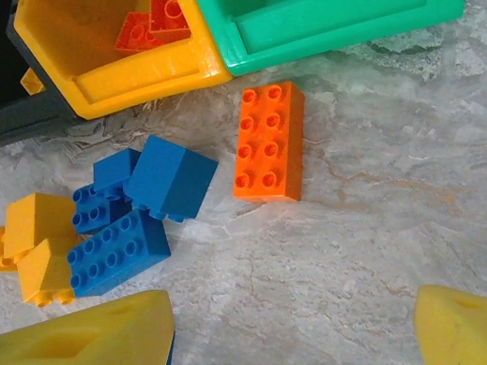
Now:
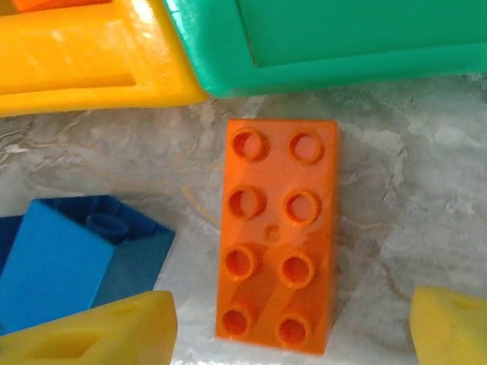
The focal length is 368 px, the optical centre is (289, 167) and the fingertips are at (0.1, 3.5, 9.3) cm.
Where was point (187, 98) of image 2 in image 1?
[222, 77]
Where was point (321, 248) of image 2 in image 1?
[283, 139]
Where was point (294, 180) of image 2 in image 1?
[270, 109]
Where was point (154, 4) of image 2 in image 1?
[207, 34]
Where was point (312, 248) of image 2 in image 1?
[278, 139]
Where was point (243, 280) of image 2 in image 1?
[246, 160]
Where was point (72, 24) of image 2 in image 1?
[174, 50]
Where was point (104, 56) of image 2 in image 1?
[186, 62]
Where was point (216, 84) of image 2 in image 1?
[233, 66]
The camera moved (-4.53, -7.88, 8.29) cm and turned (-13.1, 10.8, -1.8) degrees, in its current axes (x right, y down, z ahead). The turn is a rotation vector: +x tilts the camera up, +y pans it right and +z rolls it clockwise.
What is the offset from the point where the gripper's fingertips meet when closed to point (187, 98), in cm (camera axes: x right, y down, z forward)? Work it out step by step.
Same point in image 1: (222, 77)
Lens distortion: small
With the camera's turn undone = (222, 77) rotated by (13.1, -10.8, 1.8) degrees = (141, -32)
Shift in y = -32 - 98 = -130 px
Pixels from centre = -32 - 167 = -199 px
Depth = (focal length × move down - pixels from centre × move ahead) / shift = (368 × (-7.88) - (-199) × 8.29) / (-130) = (-2899.84 - (-1649.71)) / (-130) = -1250.13 / (-130) = 9.6 cm
Right of the camera = (x - centre x) × depth / focal length = (187 - 289) × 9.6 / 368 = -2.7 cm
Down from the camera = (y - centre y) × depth / focal length = (98 - 167) × 9.6 / 368 = -1.8 cm
From the fingertips = (right, down, depth) - fingertips = (-2.7, -1.8, 9.6) - (0.1, 3.5, 9.3) = (-2.8, -5.3, 0.3) cm
Between the fingers? no
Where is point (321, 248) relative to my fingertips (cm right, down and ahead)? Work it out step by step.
Same point in image 1: (283, 139)
Lens distortion: small
With the camera's turn undone = (283, 139) rotated by (13.1, -10.8, 1.8) degrees = (213, 48)
Shift in y = 48 - 248 = -200 px
Pixels from centre = 48 - 167 = -119 px
Depth = (focal length × move down - pixels from centre × move ahead) / shift = (368 × (-7.88) - (-119) × 8.29) / (-200) = (-2899.84 - (-986.51)) / (-200) = -1913.33 / (-200) = 9.6 cm
Right of the camera = (x - centre x) × depth / focal length = (321 - 289) × 9.6 / 368 = 0.8 cm
Down from the camera = (y - centre y) × depth / focal length = (248 - 167) × 9.6 / 368 = 2.1 cm
From the fingertips = (right, down, depth) - fingertips = (0.8, 2.1, 9.6) - (0.1, 3.5, 9.3) = (0.7, -1.4, 0.3) cm
Between the fingers? maybe
